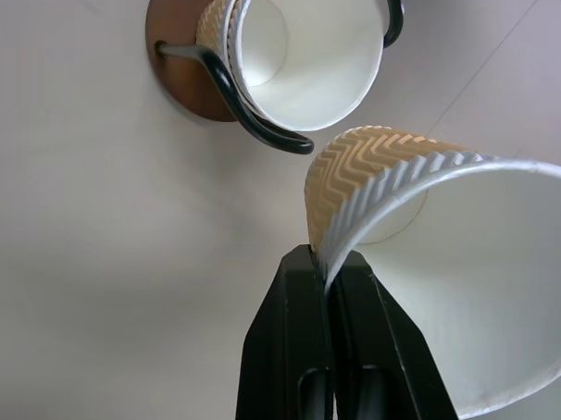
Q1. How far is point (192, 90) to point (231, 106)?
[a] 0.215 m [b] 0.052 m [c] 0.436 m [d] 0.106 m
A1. d

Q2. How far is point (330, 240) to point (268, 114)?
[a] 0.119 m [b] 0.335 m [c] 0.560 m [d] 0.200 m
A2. a

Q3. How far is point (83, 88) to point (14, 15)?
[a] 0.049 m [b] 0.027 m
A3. a

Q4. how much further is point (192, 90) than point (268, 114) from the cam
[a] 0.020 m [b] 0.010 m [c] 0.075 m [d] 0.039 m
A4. c

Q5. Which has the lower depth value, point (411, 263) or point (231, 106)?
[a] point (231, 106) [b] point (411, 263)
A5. b

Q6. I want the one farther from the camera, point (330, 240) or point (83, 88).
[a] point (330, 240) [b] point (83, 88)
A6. b

